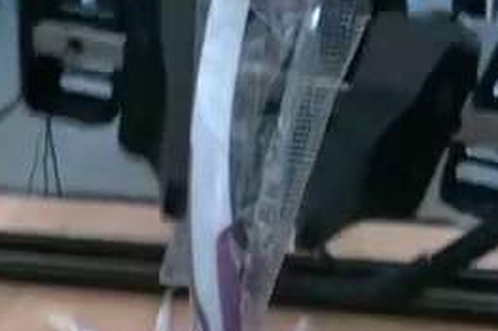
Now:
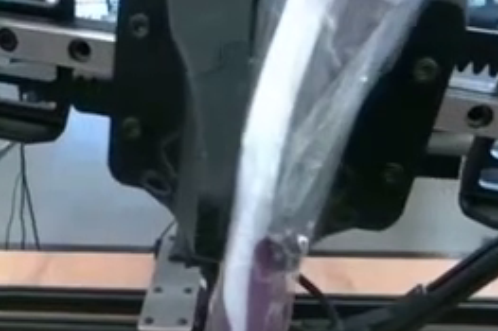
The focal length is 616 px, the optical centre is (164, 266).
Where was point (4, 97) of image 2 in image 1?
[70, 90]
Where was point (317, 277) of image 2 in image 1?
[330, 240]
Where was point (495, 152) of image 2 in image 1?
moved
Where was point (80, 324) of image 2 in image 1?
[105, 272]
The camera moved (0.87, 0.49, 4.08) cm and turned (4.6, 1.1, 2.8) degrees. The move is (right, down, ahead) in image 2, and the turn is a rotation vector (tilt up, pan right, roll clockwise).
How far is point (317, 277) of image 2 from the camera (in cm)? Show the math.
In image 1: (330, 240)
Lens distortion: small
Without the rotation = (330, 240) rotated by (-4.6, -1.1, -2.8) degrees = (317, 282)
Disparity in y = 282 - 277 = 5 px, too small to triangulate
Depth by eye: about 64.0 cm
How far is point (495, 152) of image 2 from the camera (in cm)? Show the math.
In image 1: it moved, so can't triangulate
Depth by eye: about 16.8 cm
